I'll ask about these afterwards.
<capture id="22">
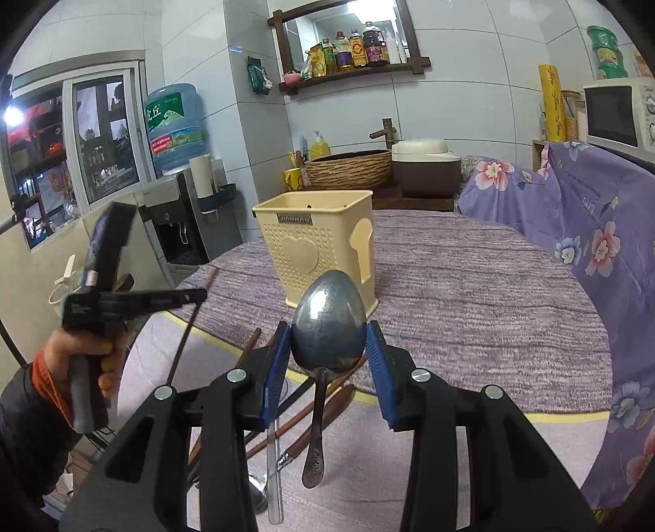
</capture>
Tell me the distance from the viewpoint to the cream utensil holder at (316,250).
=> 11.0 inches or so.
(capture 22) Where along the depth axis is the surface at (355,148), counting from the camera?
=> Approximately 46.9 inches.
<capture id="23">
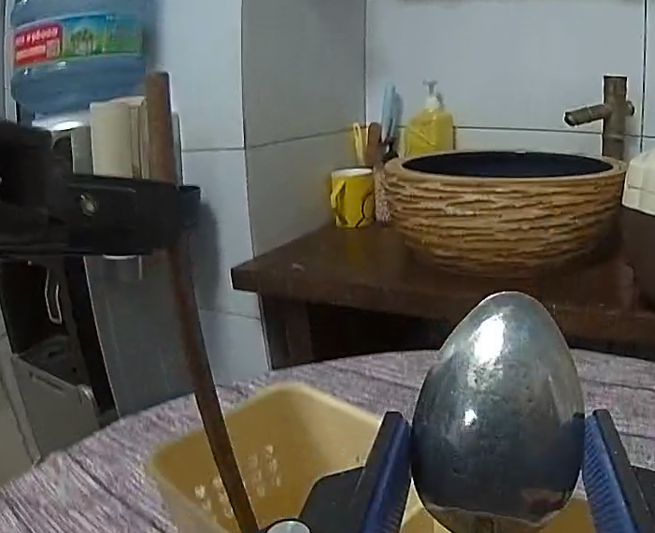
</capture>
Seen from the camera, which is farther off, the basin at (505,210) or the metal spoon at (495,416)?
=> The basin.
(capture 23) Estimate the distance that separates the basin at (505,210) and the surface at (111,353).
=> Looks like 26.8 inches.
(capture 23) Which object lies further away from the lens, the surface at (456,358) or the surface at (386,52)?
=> The surface at (386,52) is the farther one.
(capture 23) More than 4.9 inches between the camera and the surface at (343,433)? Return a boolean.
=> true
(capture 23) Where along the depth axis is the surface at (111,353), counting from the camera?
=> 36.8 inches from the camera.
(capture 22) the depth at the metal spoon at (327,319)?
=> The metal spoon at (327,319) sits about 4.6 inches away.
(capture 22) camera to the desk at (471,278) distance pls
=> Approximately 13.5 inches.
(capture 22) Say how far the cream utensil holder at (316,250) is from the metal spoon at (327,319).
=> It comes to 6.7 inches.
